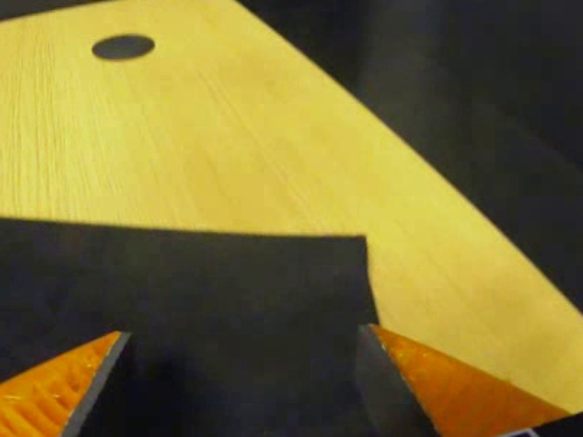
(1) Guess how far the point at (156, 294) is from the lens.
Solution: 191 mm.
(2) Locate the worktop with one point. If something is missing from the image, reply "skip".
Solution: (126, 124)
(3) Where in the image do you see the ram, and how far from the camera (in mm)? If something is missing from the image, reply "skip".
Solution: skip
